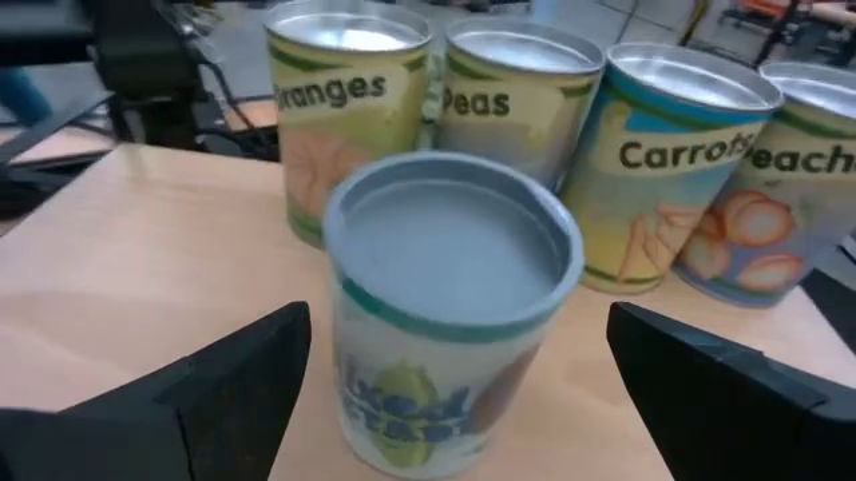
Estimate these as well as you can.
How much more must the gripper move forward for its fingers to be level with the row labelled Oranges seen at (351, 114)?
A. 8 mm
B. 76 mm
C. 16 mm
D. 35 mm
B
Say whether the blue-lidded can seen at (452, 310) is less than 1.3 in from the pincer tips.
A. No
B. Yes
B
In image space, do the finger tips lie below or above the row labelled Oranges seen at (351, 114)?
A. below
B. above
A
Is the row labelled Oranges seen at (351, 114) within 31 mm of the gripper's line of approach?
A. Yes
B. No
B
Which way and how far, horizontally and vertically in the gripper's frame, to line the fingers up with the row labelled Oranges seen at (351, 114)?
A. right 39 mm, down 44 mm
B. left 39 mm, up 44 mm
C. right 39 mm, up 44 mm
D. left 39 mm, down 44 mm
B
